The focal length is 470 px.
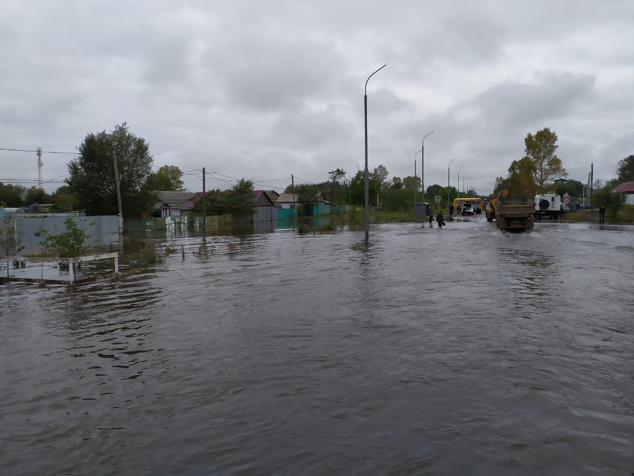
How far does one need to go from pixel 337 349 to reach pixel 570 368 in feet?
9.84

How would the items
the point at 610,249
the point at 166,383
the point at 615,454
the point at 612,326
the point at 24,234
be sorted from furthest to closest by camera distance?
1. the point at 24,234
2. the point at 610,249
3. the point at 612,326
4. the point at 166,383
5. the point at 615,454

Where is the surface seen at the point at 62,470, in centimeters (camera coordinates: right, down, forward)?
(-207, 189, 385)

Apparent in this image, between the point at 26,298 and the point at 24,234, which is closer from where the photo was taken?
the point at 26,298

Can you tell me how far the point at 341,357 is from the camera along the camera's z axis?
6.45 m

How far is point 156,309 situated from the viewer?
10016 mm

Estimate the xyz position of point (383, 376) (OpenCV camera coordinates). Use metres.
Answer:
(0.80, 1.66, 5.69)

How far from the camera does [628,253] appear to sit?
18.5 m

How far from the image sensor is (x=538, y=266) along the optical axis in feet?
50.2

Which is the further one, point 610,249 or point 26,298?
point 610,249

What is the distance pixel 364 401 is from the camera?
4.99 meters

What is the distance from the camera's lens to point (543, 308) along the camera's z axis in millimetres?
9211

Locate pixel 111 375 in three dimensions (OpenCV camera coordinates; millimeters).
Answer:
(-2618, 1742, 6016)

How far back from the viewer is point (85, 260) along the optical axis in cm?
1366

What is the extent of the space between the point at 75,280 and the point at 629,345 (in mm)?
13856

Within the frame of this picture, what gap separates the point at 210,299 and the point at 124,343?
137 inches

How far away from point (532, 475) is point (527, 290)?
27.2ft

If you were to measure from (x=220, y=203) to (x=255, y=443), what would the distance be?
62.5m

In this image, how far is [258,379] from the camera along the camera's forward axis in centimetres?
572

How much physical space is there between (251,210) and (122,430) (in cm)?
6456

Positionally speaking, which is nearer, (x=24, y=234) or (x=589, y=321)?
(x=589, y=321)

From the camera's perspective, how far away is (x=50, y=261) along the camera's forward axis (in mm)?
13305

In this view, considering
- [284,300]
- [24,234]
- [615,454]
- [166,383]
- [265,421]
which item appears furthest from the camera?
[24,234]
